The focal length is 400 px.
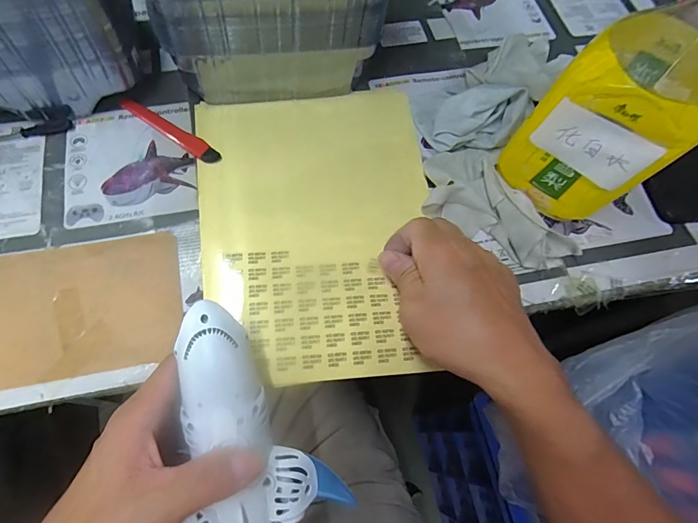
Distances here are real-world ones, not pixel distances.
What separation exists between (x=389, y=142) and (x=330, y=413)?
31.3 cm

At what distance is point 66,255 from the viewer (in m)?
0.322

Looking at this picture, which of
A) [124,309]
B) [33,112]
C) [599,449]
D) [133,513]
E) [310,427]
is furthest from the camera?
[310,427]

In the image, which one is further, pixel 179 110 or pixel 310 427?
pixel 310 427

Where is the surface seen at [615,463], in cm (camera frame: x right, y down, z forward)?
(14.8, 11.4, 24.5)

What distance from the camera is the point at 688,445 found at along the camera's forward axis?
1.118 feet

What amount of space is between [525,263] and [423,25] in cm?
30.9

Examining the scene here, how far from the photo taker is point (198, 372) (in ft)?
0.779

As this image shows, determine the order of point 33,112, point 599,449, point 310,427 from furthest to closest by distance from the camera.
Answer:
1. point 310,427
2. point 33,112
3. point 599,449

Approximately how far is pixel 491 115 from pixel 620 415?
29.2 centimetres

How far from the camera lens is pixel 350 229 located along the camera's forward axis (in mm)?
365

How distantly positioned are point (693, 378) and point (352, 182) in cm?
29.6

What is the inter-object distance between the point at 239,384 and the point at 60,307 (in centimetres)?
18.0

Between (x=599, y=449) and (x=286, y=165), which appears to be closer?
(x=599, y=449)

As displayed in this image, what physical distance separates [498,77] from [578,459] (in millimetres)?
360

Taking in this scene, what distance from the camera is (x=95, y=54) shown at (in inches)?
12.63

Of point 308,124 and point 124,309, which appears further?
point 308,124

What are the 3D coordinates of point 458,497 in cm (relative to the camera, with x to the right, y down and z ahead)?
(21.7, 48.1, 84.9)

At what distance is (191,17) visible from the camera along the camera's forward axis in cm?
31.1

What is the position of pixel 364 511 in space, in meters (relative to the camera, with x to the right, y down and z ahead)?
(0.014, 0.264, 0.431)

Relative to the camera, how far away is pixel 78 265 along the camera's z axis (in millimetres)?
318

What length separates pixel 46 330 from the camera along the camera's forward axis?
29.5 centimetres

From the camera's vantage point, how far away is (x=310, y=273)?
34.2cm
